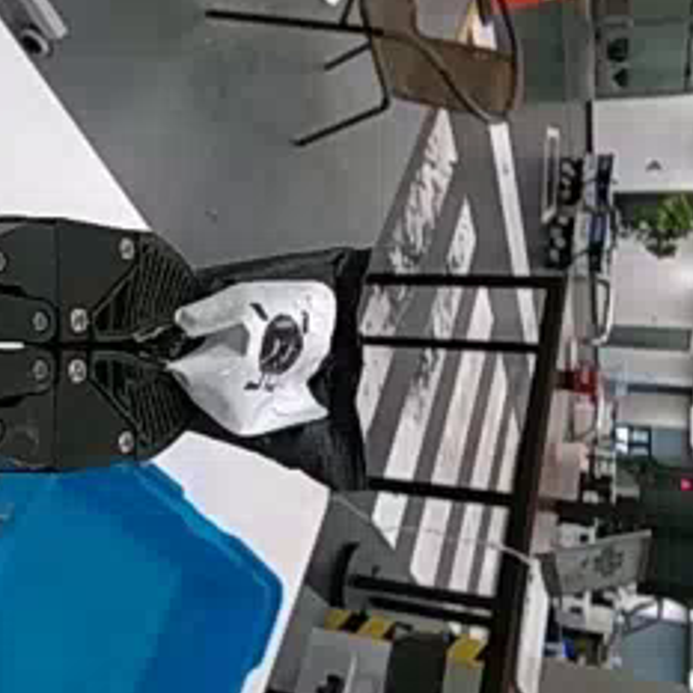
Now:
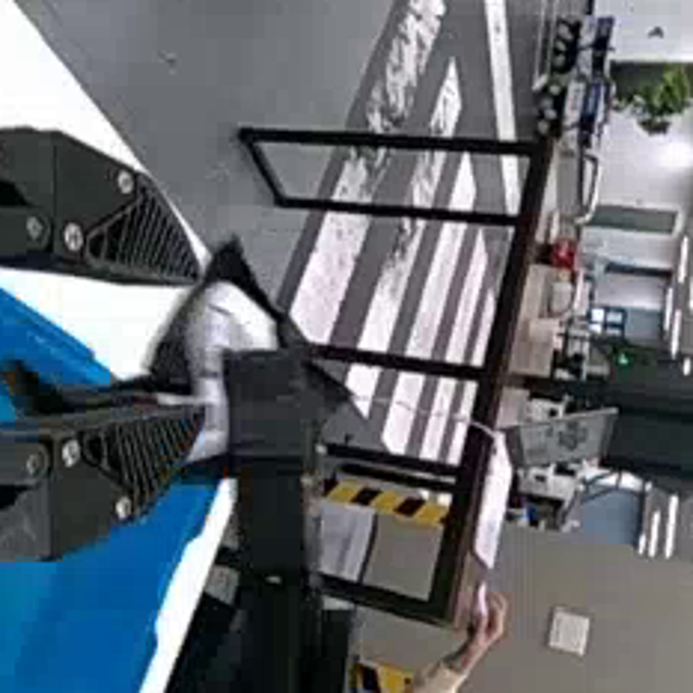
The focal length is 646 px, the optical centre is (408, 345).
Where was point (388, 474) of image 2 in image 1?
[416, 607]
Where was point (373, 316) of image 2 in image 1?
[398, 444]
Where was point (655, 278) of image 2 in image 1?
[677, 395]
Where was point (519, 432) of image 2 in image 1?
[553, 558]
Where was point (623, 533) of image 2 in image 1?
[670, 671]
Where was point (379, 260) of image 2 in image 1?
[403, 389]
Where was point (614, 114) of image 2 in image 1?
[621, 241]
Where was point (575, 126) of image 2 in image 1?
[584, 252]
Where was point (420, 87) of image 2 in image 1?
[437, 226]
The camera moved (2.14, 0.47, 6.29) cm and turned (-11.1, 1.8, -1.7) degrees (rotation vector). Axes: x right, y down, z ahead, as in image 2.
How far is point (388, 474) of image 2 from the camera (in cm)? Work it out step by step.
Same point in image 1: (416, 607)
Lens distortion: small
With the camera's turn undone = (416, 607) rotated by (11.1, -1.8, 1.7) degrees = (390, 470)
Shift in y = 470 − 474 = -4 px, too small to triangulate
Depth by eye ≈ 306.8 cm
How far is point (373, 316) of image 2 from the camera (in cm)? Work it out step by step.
Same point in image 1: (398, 444)
Lens distortion: small
With the camera's turn undone = (398, 444) rotated by (11.1, -1.8, 1.7) degrees = (377, 317)
Shift in x = 377 − 373 = 4 px, too small to triangulate
Depth by eye ≈ 331.1 cm
